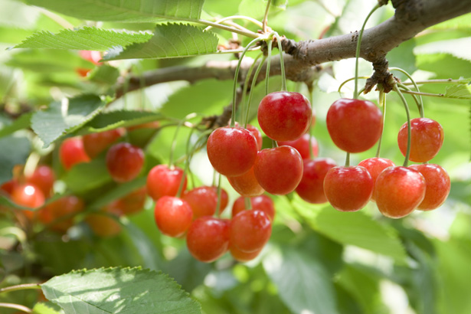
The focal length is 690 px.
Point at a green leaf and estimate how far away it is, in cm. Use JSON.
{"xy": [84, 39], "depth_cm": 29.0}
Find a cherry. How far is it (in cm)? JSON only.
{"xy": [354, 124], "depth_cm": 26.9}
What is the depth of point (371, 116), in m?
0.269
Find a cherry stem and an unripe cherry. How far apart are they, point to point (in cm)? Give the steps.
Cherry stem: pixel (358, 52), depth ≈ 27.5 cm
Unripe cherry: pixel (284, 116), depth ≈ 27.9 cm
Offset across the image ≈ 3.9 cm
Depth offset = 27.9 − 27.5 = 0.4 cm
Total distance = √(offset across the image² + depth offset²) = √(3.9² + 0.4²) = 3.9 cm
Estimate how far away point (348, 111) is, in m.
0.271
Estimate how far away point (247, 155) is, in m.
0.287
